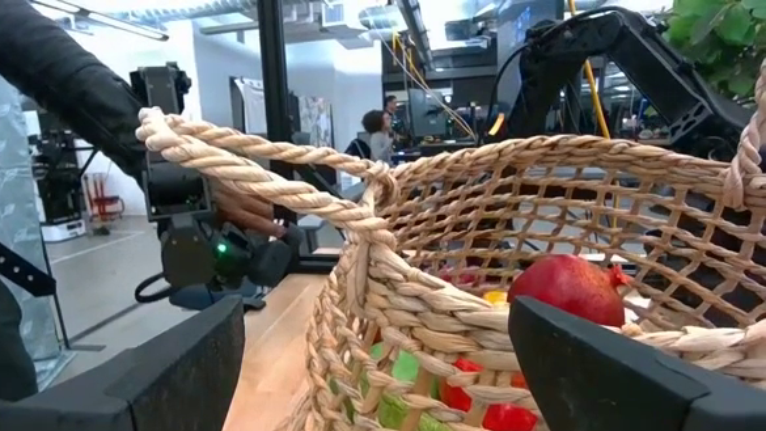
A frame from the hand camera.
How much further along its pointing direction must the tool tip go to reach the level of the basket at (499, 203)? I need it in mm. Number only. 280
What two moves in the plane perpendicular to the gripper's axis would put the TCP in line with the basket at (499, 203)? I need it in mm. 132 right, 51 down
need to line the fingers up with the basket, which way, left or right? right
